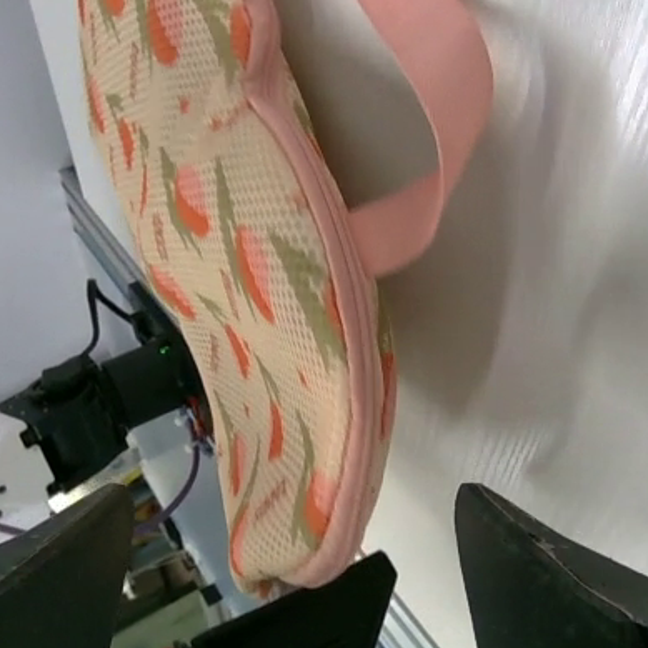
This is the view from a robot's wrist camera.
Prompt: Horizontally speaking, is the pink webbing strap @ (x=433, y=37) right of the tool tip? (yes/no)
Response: Yes.

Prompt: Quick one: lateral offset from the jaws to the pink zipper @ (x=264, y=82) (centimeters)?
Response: Left by 0.9 centimeters.

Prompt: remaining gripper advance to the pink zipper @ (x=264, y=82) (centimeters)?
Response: 10.9 centimeters.

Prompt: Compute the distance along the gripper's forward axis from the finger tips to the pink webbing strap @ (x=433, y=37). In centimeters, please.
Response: 9.5 centimeters.

